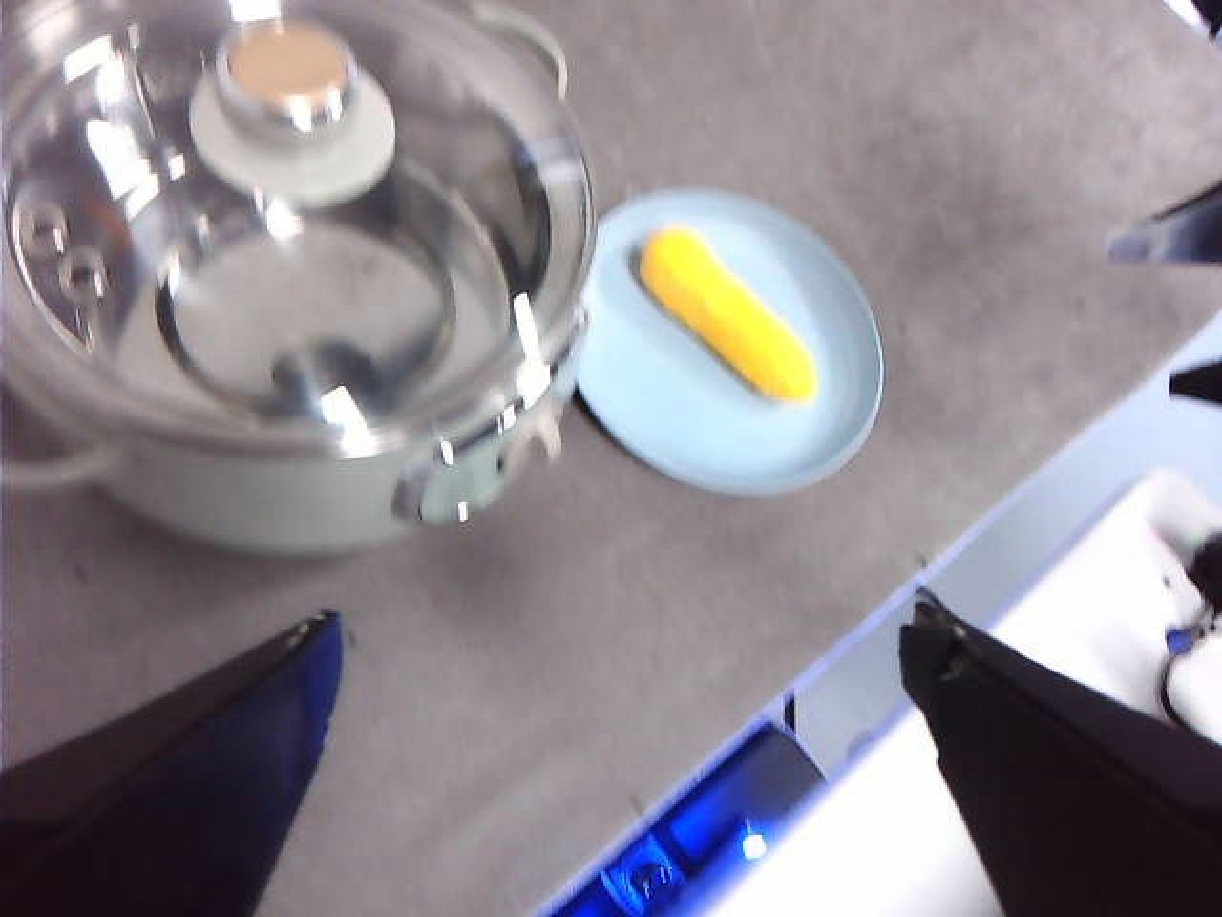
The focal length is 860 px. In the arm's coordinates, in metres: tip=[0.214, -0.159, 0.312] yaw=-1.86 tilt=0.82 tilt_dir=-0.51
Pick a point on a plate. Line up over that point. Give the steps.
Plate: at (659, 409)
Spot straight below the gripper: (478, 794)
Offset right in the image: about 0.088 m
Offset up in the image: about 0.206 m
Image right, in the arm's axes = (cos(yaw), sin(yaw)) = (cos(-1.86), sin(-1.86)) = (-0.285, -0.958)
Image up, in the arm's axes = (-sin(yaw), cos(yaw)) = (0.958, -0.285)
Move = offset right * image right + offset up * image up = 0.088 * (-0.285, -0.958) + 0.206 * (0.958, -0.285) = (0.172, -0.143) m
Target = tip + move = (0.214, -0.159) + (0.172, -0.143) = (0.386, -0.302) m
Distance to move = sqrt(0.172^2 + (-0.143)^2) = 0.224 m
Lined up already (within 0.02 m)? 0.224 >= 0.02, so no
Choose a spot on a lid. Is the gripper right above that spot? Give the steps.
Lid: at (289, 230)
Spot straight below the gripper: (478, 794)
Offset right in the image: about -0.118 m
Offset up in the image: about 0.265 m
Image right, in the arm's axes = (cos(yaw), sin(yaw)) = (cos(-1.86), sin(-1.86)) = (-0.285, -0.958)
Image up, in the arm's axes = (-sin(yaw), cos(yaw)) = (0.958, -0.285)
Move = offset right * image right + offset up * image up = -0.118 * (-0.285, -0.958) + 0.265 * (0.958, -0.285) = (0.287, 0.038) m
Target = tip + move = (0.214, -0.159) + (0.287, 0.038) = (0.501, -0.121) m
Distance to move = sqrt(0.287^2 + 0.038^2) = 0.290 m
Lined up (within 0.02 m)? 0.290 >= 0.02, so no
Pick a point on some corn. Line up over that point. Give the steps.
Corn: at (726, 312)
Spot straight below the gripper: (478, 794)
Offset right in the image: about 0.122 m
Offset up in the image: about 0.260 m
Image right, in the arm's axes = (cos(yaw), sin(yaw)) = (cos(-1.86), sin(-1.86)) = (-0.285, -0.958)
Image up, in the arm's axes = (-sin(yaw), cos(yaw)) = (0.958, -0.285)
Move = offset right * image right + offset up * image up = 0.122 * (-0.285, -0.958) + 0.260 * (0.958, -0.285) = (0.214, -0.191) m
Target = tip + move = (0.214, -0.159) + (0.214, -0.191) = (0.428, -0.350) m
Distance to move = sqrt(0.214^2 + (-0.191)^2) = 0.287 m
Lined up already (within 0.02 m)? 0.287 >= 0.02, so no
